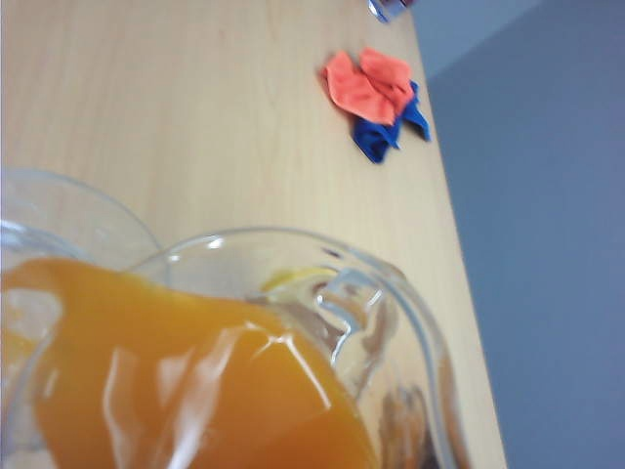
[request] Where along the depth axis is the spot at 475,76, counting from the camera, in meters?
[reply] 2.358 meters
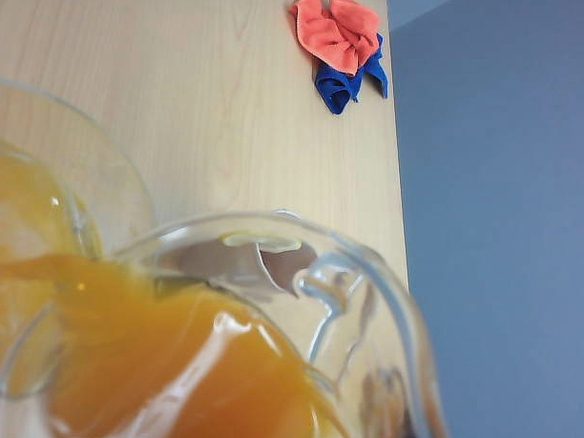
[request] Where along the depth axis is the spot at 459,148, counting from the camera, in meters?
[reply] 1.961 meters
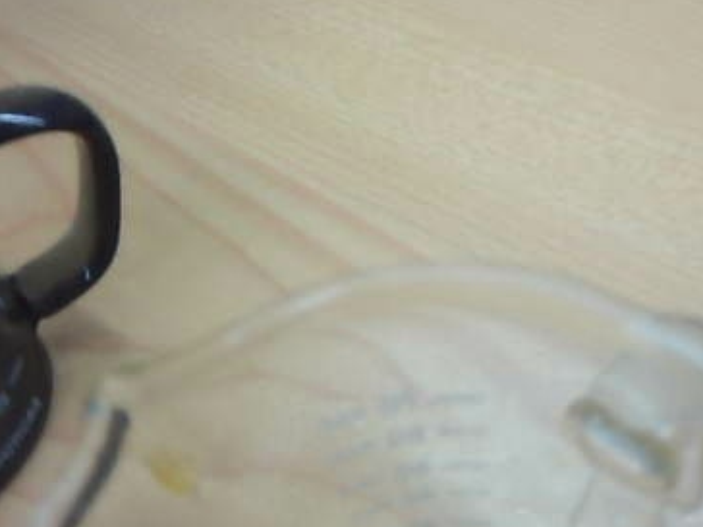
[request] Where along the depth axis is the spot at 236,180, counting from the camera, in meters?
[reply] 0.189 meters
